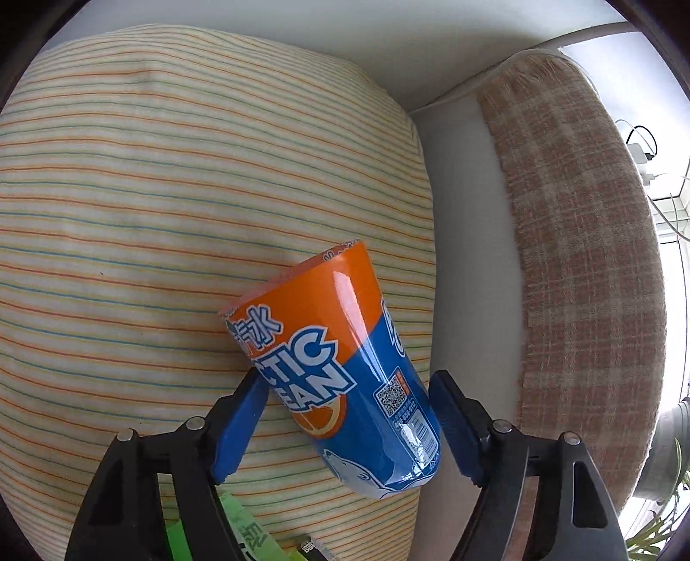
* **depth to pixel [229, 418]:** 76 millimeters
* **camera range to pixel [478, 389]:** 207 millimeters
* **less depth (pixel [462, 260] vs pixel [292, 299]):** pixel [292, 299]
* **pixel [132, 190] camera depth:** 93 millimeters
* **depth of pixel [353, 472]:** 101 millimeters
